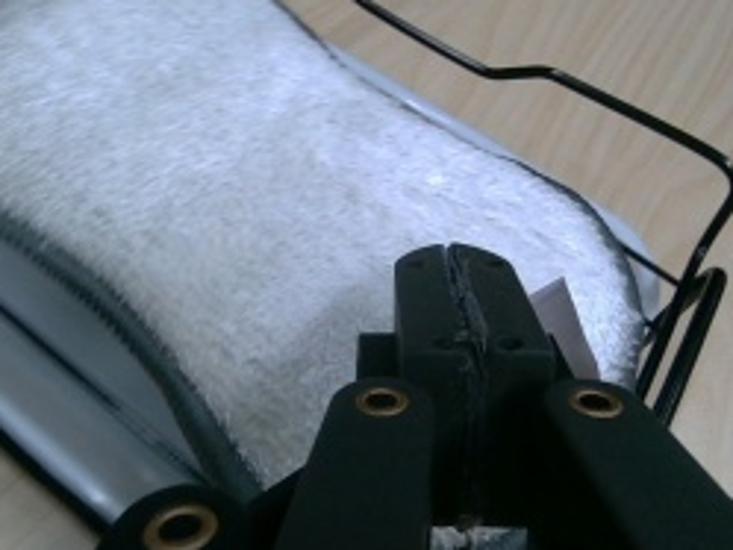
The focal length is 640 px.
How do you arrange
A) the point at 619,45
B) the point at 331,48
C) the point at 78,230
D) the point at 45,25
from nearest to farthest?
the point at 78,230 → the point at 45,25 → the point at 331,48 → the point at 619,45

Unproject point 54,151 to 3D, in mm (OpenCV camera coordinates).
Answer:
(-60, -24, 124)

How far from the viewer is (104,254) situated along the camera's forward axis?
0.113 m

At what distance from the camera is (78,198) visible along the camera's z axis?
118mm

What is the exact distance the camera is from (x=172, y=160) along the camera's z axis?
12.3 centimetres

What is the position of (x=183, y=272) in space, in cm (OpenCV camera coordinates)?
(-3.1, -0.1, 11.0)

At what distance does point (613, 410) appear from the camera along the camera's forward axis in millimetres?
69

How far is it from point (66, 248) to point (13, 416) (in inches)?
1.53

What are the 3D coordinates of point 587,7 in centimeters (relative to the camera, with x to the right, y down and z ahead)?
(10.4, -12.6, 29.1)

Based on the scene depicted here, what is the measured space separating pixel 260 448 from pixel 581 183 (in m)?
0.170

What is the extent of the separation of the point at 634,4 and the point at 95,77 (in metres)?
0.266

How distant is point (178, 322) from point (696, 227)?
18.5cm

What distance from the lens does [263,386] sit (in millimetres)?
101

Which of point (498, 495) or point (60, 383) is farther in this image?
point (60, 383)

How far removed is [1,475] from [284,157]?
90 mm

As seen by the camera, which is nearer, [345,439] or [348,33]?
[345,439]

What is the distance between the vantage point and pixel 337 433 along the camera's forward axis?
64mm

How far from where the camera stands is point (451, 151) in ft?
0.421

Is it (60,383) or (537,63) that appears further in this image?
(537,63)

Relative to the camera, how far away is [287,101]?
0.133 m

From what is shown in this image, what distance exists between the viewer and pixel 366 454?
61 millimetres

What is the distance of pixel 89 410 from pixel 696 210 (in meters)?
0.202

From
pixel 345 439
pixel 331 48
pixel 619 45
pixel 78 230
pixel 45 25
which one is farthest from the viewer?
pixel 619 45
